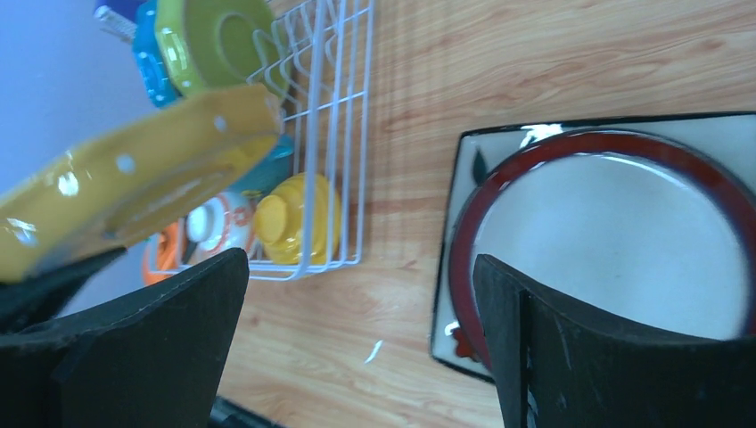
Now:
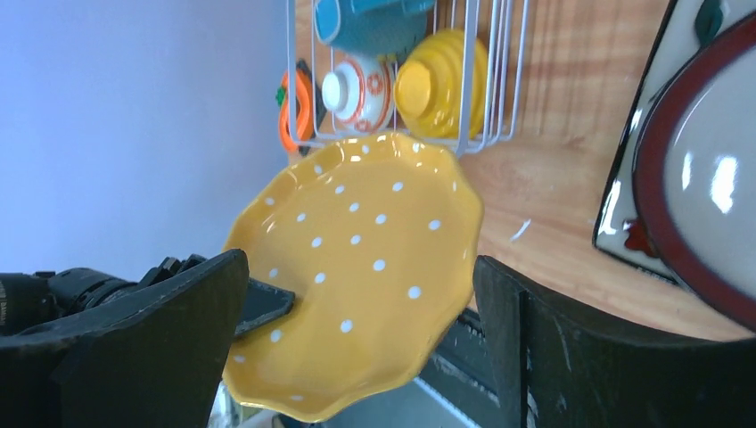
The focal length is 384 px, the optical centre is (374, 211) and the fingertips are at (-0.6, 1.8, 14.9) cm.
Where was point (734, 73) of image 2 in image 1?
[500, 204]
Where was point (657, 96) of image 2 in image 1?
[457, 223]
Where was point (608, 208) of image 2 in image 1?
[438, 318]
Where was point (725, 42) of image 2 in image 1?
[490, 182]
